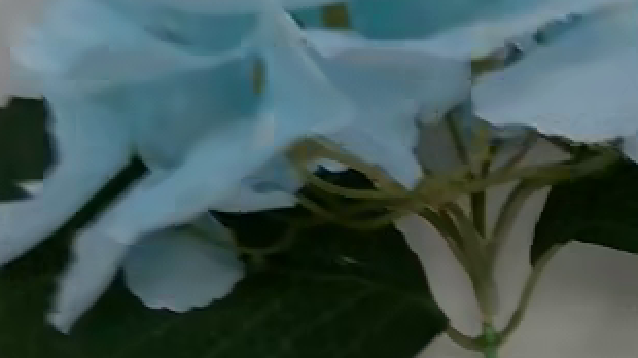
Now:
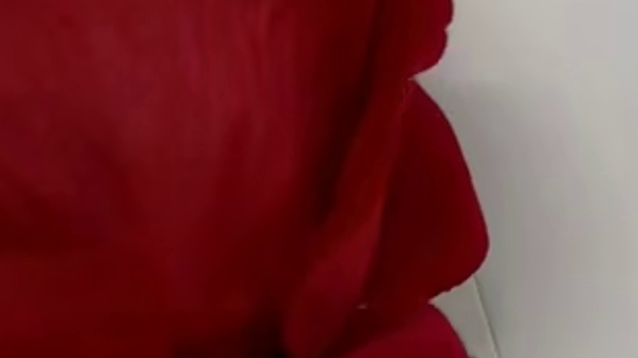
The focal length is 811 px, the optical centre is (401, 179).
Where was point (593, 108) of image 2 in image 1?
out of view
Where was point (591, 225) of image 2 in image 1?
out of view
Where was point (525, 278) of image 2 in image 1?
out of view
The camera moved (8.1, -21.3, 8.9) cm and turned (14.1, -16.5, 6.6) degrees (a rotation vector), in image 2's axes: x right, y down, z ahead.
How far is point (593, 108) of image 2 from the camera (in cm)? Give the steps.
Match in image 1: out of view, so can't triangulate
Depth ≈ 12.2 cm
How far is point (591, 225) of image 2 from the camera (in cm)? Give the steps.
Match in image 1: out of view, so can't triangulate
Depth ≈ 11.9 cm
